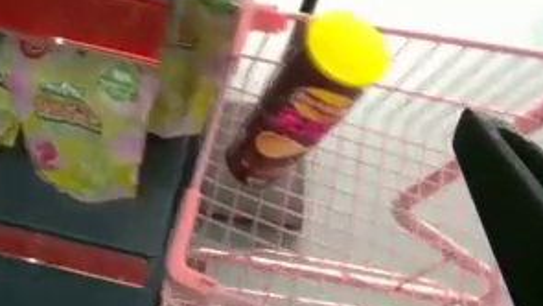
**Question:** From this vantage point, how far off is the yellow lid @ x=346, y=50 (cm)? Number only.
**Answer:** 47.4

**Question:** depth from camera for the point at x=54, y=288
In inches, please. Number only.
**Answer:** 38.8

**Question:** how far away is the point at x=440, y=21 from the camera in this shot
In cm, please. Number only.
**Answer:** 178.9

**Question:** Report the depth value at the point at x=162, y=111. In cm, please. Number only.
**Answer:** 70.8

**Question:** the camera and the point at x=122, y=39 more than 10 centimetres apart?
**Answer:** Yep

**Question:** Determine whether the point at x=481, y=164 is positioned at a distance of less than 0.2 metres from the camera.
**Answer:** Yep

